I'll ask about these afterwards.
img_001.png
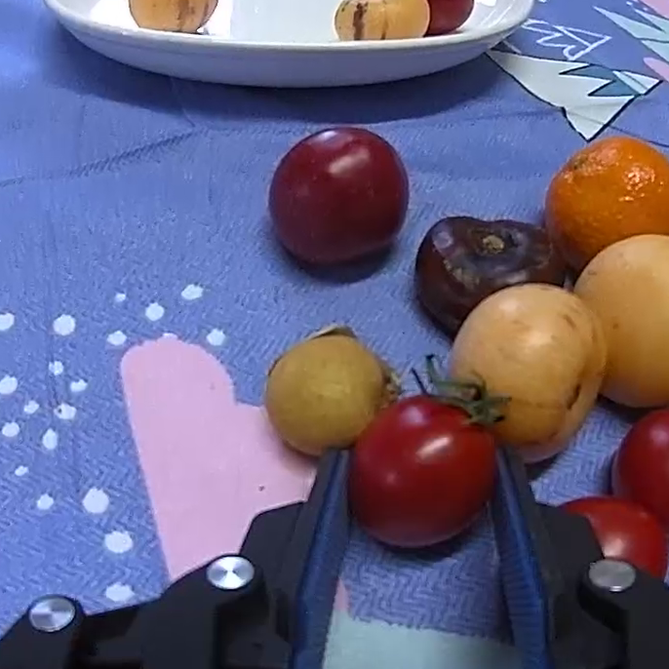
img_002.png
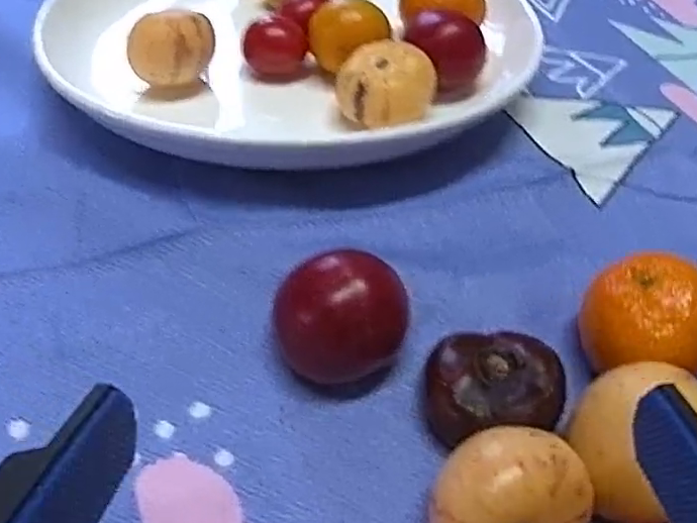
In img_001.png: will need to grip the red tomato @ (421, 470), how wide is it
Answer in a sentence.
For the red tomato @ (421, 470), the width is 0.028 m.

